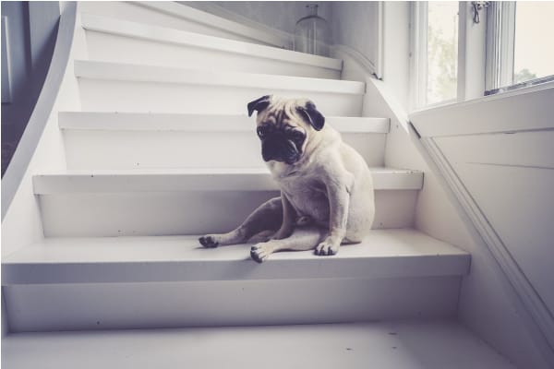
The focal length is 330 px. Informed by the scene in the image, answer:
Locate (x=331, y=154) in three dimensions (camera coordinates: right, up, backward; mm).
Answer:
(144, 80, -888)

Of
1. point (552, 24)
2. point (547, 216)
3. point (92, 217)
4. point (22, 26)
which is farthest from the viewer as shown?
point (22, 26)

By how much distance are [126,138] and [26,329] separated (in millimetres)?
660

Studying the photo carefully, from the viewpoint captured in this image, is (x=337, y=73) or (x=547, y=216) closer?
(x=547, y=216)

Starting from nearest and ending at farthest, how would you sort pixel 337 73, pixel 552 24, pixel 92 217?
pixel 552 24 < pixel 92 217 < pixel 337 73

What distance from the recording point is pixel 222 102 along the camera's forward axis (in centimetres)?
149

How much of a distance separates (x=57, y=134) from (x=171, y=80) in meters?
0.48

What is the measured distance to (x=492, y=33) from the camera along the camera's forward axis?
107cm

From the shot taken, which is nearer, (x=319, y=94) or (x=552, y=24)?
(x=552, y=24)

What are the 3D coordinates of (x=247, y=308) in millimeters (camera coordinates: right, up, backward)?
(-80, -341, -913)

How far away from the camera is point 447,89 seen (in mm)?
1416

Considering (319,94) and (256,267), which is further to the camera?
(319,94)

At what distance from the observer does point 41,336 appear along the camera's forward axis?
2.77 ft

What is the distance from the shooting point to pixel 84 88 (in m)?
1.35

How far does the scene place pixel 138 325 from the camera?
891 mm

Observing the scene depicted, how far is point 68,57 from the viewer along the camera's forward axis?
4.25 ft

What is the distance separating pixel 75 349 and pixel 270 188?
0.66 m

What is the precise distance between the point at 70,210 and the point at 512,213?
1.24m

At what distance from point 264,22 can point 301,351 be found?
7.92 feet

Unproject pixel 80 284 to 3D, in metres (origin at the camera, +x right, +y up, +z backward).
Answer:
(-0.51, -0.26, -0.86)

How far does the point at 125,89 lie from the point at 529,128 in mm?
1382

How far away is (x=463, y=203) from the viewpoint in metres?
0.97

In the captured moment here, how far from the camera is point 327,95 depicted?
1608 millimetres
